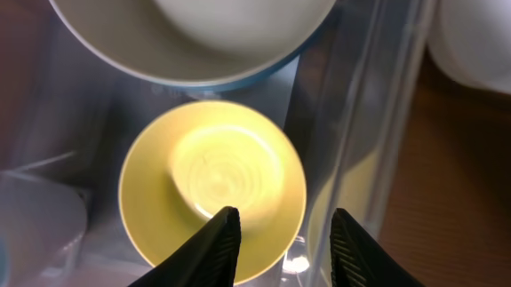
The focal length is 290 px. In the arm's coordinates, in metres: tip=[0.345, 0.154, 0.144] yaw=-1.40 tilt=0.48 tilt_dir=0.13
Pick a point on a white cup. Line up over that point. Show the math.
White cup: at (42, 207)
Going straight down, the gripper lands at: (278, 177)
Error right in the picture ≈ -0.195 m
Error up in the picture ≈ -0.027 m
Picture right, in the arm's axes = (cos(yaw), sin(yaw)) = (cos(-1.40), sin(-1.40)) = (0.170, -0.985)
Picture up, in the arm's axes = (-sin(yaw), cos(yaw)) = (0.985, 0.170)
Move = error right · picture right + error up · picture up = -0.195 · (0.170, -0.985) + (-0.027) · (0.985, 0.170) = (-0.060, 0.187) m
Target = tip + move = (0.345, 0.154) + (-0.060, 0.187) = (0.285, 0.341) m
Distance to move = √((-0.060)² + 0.187²) = 0.196 m
Lined up to begin with (within 0.02 m)? 0.196 ≥ 0.02, so no
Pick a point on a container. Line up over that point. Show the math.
Container: at (77, 108)
Going straight down, the gripper lands at: (278, 177)
Error right in the picture ≈ -0.172 m
Error up in the picture ≈ 0.055 m
Picture right, in the arm's axes = (cos(yaw), sin(yaw)) = (cos(-1.40), sin(-1.40)) = (0.170, -0.985)
Picture up, in the arm's axes = (-sin(yaw), cos(yaw)) = (0.985, 0.170)
Move = error right · picture right + error up · picture up = -0.172 · (0.170, -0.985) + 0.055 · (0.985, 0.170) = (0.025, 0.179) m
Target = tip + move = (0.345, 0.154) + (0.025, 0.179) = (0.370, 0.333) m
Distance to move = √(0.025² + 0.179²) = 0.181 m
Lined up to begin with (within 0.02 m)? 0.181 ≥ 0.02, so no
